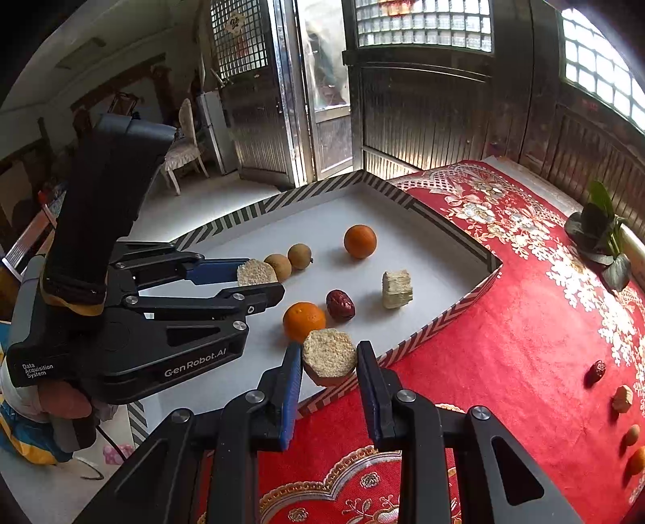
Q: If a printed copy of the photo were rotated by 180 degrees twice, where would the red patterned cloth at pixel [518, 353] be, left or right?
A: Right
Q: Which would a tape measure from the camera show a bigger reading for, the wrinkled red date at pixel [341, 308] or the beige chunk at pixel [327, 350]?
A: The wrinkled red date
Q: Assuming the beige chunk and the wrinkled red date were identical in real size, which would cover fewer pixels, the wrinkled red date or the beige chunk?
A: The wrinkled red date
